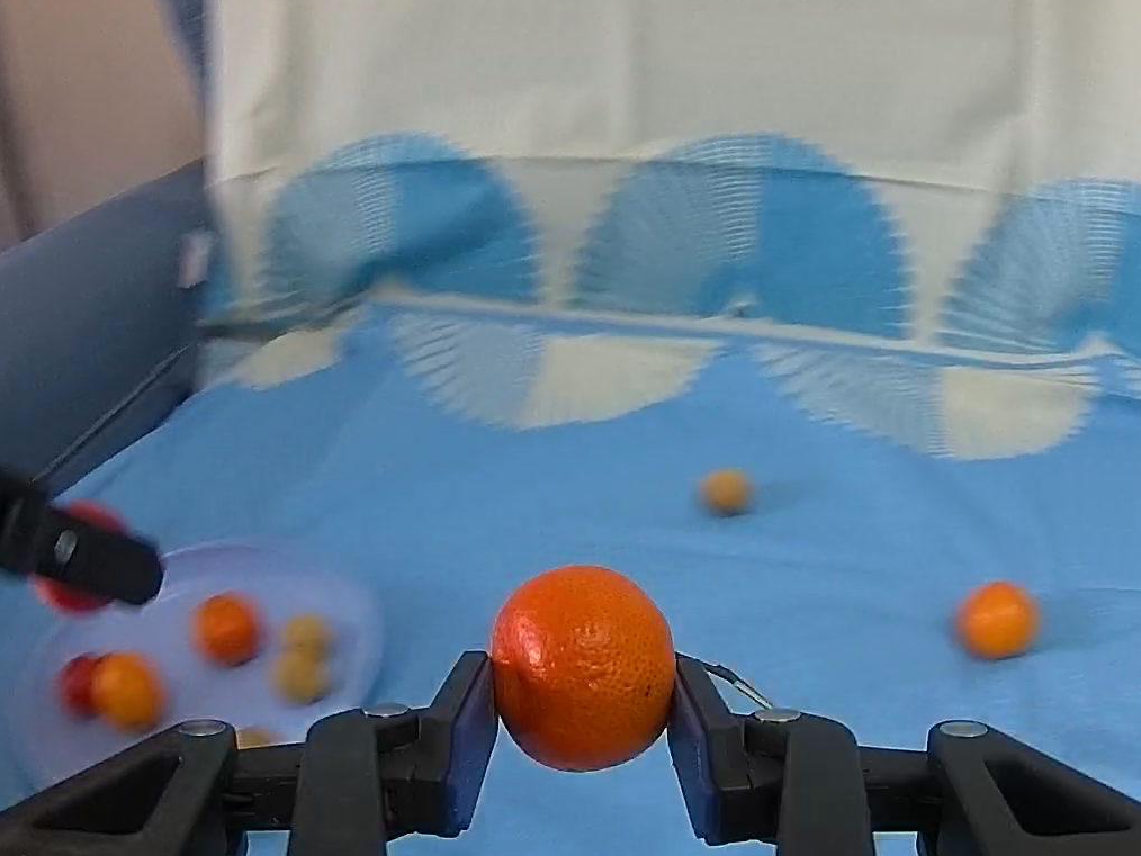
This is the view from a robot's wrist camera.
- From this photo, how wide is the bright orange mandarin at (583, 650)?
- 2.8 cm
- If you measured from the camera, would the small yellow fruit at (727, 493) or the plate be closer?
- the plate
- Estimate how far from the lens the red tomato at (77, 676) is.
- 36.3 cm
